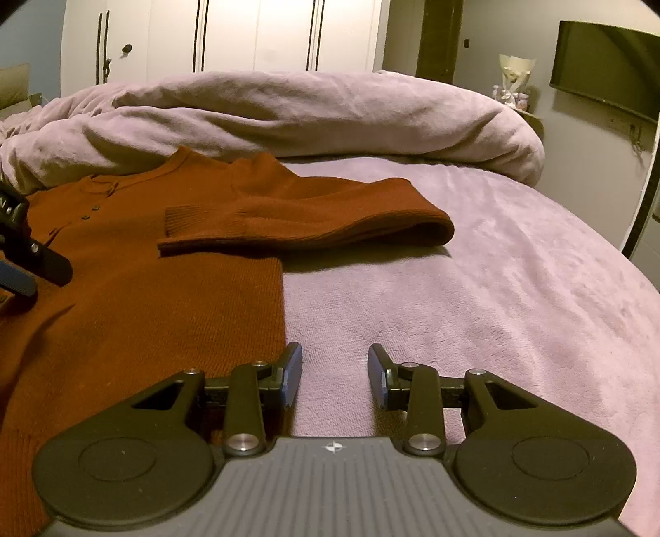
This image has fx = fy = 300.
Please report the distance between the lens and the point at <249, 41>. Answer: 1630 millimetres
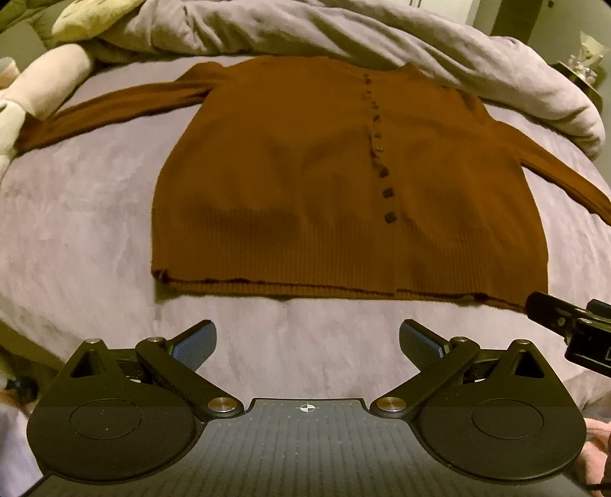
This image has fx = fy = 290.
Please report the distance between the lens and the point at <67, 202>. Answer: 252 millimetres
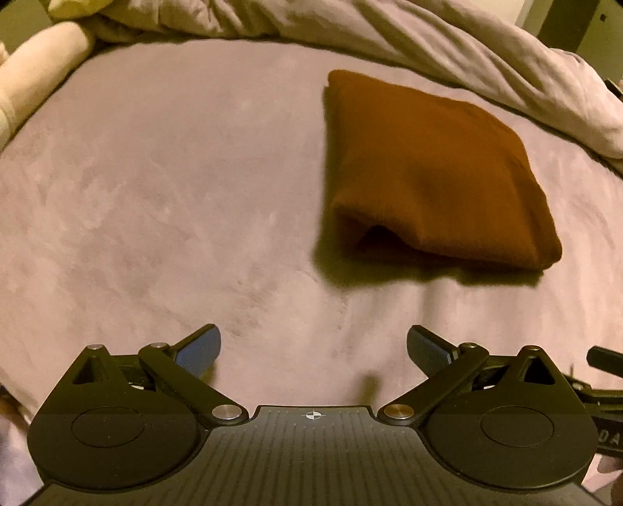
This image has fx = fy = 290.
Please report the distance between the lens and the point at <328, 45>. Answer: 408 millimetres
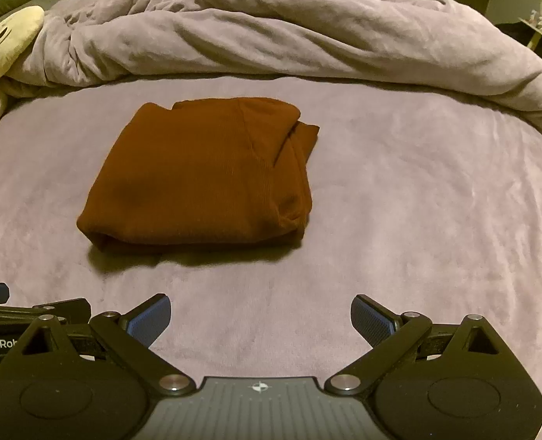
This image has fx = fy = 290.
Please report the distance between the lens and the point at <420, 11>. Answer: 404 millimetres
